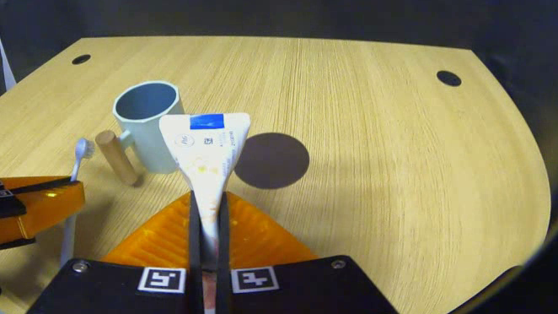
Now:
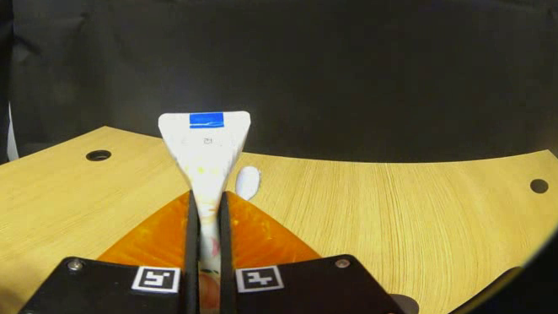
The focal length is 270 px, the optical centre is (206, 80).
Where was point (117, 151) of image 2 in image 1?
[95, 53]
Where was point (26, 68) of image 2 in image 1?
[9, 9]
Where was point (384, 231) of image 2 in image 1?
[281, 82]
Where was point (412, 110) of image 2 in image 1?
out of view
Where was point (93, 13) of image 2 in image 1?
out of view
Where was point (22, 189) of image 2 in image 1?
[34, 95]
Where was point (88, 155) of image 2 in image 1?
[73, 61]
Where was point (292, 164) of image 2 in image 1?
[223, 42]
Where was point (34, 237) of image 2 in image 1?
[52, 118]
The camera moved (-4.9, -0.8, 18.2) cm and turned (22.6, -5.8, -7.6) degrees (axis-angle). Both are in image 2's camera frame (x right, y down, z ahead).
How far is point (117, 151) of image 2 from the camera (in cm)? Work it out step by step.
Match in image 1: (95, 53)
Lens distortion: too large to triangulate
Depth by eye ≈ 52.2 cm
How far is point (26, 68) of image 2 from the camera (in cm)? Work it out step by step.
Match in image 1: (9, 9)
Lens distortion: too large to triangulate
Depth by eye ≈ 65.1 cm
